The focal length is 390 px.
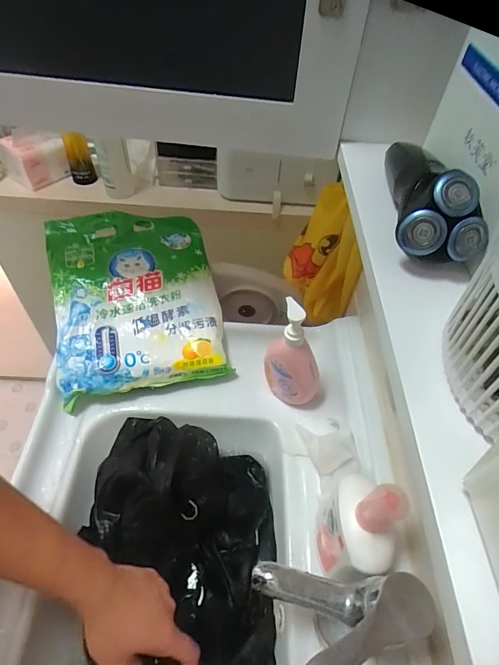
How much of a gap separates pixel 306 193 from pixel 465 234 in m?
0.633

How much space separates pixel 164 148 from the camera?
777mm

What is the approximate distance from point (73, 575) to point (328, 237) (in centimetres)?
56.7

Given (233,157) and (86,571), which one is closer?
(86,571)

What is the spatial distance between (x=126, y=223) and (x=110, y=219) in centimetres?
2.8

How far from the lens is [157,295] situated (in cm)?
64.3

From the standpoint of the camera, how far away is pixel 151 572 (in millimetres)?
444

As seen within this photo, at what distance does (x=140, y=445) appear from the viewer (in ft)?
1.753

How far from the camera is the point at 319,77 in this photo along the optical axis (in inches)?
14.16

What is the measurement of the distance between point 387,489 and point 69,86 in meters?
0.486

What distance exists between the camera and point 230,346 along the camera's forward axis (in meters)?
0.666

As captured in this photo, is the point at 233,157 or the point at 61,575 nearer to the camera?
the point at 61,575

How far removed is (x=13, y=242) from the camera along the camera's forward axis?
89.8cm

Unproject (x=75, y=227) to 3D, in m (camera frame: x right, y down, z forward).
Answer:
(-0.304, -0.184, 0.685)

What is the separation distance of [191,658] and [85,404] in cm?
34.3

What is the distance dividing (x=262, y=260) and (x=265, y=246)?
0.035 m

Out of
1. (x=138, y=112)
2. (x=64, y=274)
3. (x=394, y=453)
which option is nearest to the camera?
(x=138, y=112)

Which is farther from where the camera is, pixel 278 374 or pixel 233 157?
pixel 233 157

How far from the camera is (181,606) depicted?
495 mm

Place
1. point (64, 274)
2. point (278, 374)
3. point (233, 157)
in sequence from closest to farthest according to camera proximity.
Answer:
point (278, 374) → point (64, 274) → point (233, 157)

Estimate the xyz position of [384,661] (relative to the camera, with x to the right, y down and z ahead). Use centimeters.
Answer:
(14.5, 35.3, 41.7)

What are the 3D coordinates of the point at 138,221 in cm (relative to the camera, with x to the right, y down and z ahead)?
(-19.4, -19.5, 68.8)

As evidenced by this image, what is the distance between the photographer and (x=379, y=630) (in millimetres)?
288
